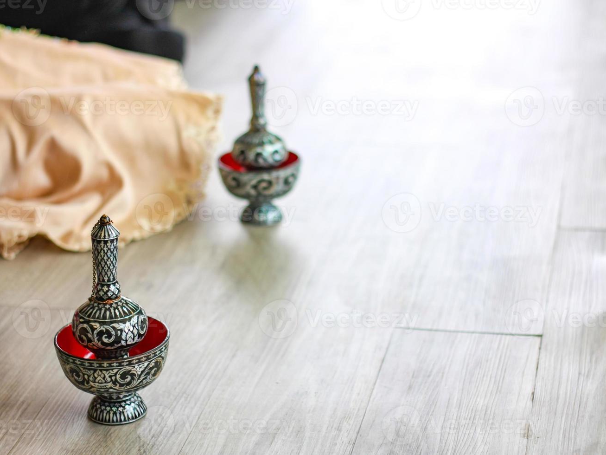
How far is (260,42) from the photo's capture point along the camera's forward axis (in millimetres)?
3937

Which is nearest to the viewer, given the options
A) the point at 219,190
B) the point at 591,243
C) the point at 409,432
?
the point at 409,432

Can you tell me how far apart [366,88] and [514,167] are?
925 millimetres

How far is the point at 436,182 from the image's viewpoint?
246 centimetres

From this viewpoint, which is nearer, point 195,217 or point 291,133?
point 195,217

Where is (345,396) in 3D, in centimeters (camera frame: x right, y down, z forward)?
(8, 30, 148)

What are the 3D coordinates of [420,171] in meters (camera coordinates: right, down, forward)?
(0.36, -0.17, 2.54)

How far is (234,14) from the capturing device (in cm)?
439

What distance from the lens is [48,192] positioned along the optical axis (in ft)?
7.26

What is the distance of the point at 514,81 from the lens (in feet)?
10.8

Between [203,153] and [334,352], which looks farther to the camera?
[203,153]

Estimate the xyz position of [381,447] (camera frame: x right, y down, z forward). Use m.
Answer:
(0.13, 0.36, 1.34)

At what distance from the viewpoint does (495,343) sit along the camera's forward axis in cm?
164

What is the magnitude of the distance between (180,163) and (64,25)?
98 cm

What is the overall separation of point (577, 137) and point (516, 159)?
1.02 ft

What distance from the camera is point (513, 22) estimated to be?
417cm

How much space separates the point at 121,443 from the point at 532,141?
1.85 meters

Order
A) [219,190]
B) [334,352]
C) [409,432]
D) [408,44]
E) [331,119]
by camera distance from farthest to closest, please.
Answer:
1. [408,44]
2. [331,119]
3. [219,190]
4. [334,352]
5. [409,432]

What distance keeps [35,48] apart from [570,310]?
1665 mm

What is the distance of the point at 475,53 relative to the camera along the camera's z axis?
3.67 metres

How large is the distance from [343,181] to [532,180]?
560mm

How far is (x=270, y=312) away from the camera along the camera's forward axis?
1.78 meters

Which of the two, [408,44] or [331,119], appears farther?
[408,44]
